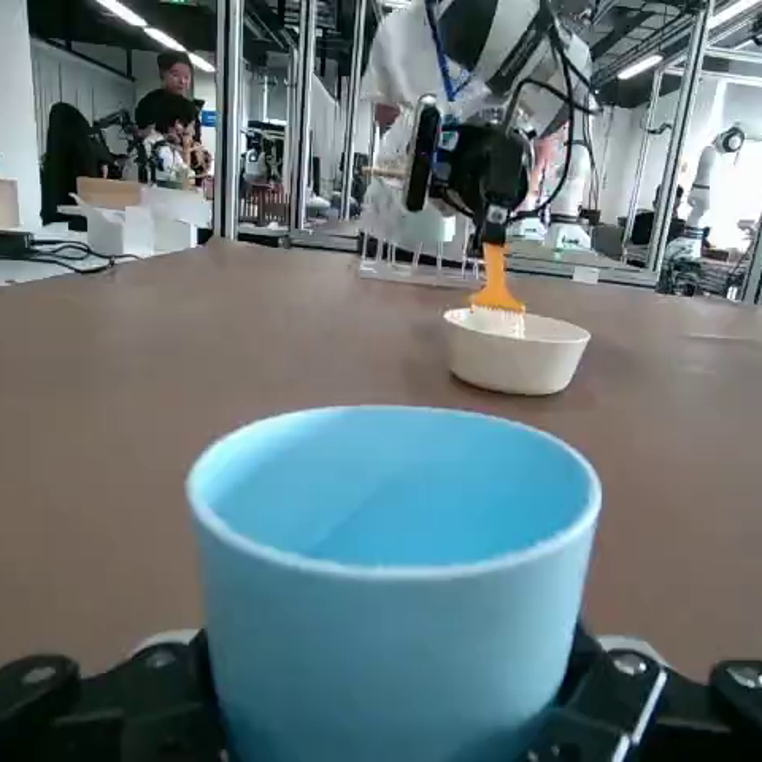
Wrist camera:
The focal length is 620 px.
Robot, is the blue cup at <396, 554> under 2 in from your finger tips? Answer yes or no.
Yes
